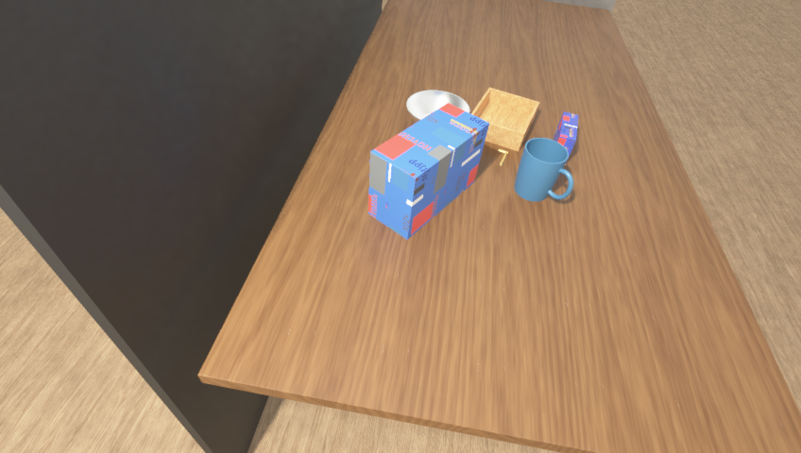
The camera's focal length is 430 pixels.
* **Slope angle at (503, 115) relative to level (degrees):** 0 deg
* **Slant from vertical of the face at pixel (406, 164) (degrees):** 90 deg
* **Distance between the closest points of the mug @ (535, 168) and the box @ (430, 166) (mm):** 84 mm
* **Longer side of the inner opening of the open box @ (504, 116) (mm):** 160 mm
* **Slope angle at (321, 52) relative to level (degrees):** 90 deg
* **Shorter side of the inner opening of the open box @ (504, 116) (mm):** 127 mm
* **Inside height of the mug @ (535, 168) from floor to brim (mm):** 104 mm
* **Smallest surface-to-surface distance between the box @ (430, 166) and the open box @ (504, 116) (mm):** 145 mm
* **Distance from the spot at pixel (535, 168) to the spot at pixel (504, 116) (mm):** 333 mm
